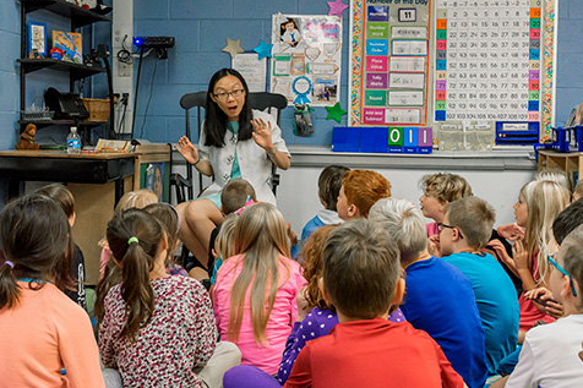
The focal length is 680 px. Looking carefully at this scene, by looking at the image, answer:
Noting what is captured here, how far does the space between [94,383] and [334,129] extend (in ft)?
10.6

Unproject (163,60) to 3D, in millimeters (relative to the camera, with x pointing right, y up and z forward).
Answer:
(-934, 974, 4920)

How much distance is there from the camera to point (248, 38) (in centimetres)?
484

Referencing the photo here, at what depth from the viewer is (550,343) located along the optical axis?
141cm

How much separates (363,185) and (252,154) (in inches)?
52.9

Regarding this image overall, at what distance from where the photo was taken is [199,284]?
6.95 ft

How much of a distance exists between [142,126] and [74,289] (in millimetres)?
2964

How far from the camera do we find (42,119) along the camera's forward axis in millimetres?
4015

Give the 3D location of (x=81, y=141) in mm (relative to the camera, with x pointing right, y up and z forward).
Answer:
(-1314, 330, 4228)

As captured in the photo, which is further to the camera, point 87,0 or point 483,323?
point 87,0

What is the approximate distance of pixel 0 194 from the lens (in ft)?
12.7

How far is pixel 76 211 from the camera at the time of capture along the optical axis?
402 centimetres

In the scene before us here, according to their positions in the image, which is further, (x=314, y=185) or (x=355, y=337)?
(x=314, y=185)

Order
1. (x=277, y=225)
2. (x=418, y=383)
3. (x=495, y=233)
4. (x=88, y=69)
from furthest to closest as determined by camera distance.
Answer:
(x=88, y=69) > (x=495, y=233) > (x=277, y=225) > (x=418, y=383)

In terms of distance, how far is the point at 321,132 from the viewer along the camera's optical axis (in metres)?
4.82

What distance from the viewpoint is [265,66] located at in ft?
15.9

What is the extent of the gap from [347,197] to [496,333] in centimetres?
91

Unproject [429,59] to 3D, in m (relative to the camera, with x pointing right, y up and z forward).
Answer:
(0.96, 0.94, 4.72)

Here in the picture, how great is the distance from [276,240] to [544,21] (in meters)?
3.23

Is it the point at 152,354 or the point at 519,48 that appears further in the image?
the point at 519,48

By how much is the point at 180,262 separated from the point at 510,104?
2.51m

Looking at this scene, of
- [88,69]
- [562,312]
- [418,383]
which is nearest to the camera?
[418,383]

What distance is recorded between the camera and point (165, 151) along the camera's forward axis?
14.8ft
